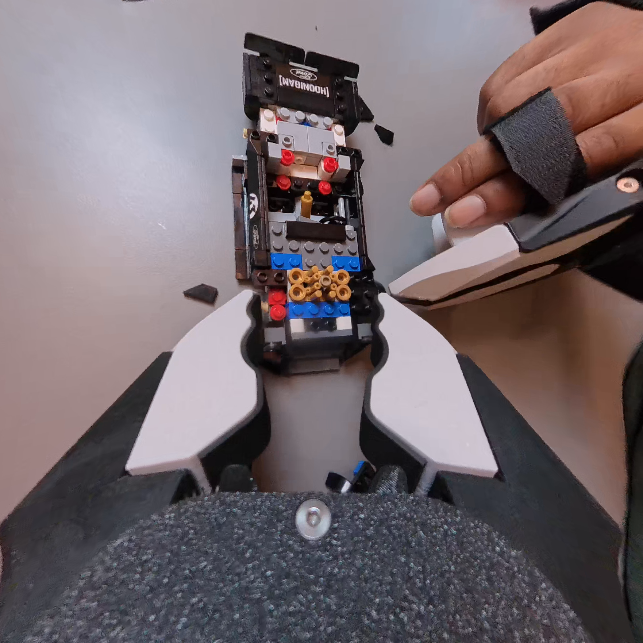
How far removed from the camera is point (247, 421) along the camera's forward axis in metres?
0.069

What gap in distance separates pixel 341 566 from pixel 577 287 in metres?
0.310

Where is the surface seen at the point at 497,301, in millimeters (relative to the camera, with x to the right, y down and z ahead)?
(132, -15, 222)

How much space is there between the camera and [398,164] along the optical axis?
206mm

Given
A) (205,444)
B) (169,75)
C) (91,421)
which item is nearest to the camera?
(205,444)

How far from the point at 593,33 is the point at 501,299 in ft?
0.484

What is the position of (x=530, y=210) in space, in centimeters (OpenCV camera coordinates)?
(8.5, -4.5, 12.0)

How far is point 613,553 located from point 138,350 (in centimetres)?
32.1

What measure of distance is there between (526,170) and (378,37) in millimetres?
189

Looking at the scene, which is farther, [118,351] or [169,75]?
[169,75]

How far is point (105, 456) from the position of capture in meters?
0.061

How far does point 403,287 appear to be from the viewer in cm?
14.6

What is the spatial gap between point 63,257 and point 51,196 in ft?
0.097

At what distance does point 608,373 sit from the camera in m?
0.254

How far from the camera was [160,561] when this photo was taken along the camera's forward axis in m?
0.044

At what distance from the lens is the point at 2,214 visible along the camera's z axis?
0.127 meters

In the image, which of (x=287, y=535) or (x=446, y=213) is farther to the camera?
(x=446, y=213)

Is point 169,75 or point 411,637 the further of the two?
point 169,75

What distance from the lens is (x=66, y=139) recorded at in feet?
0.455

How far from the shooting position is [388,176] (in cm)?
20.2

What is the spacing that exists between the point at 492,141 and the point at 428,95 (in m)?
0.147

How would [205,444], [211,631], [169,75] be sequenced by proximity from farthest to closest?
[169,75]
[205,444]
[211,631]

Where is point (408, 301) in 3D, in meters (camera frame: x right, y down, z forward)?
(0.048, -0.011, 0.162)
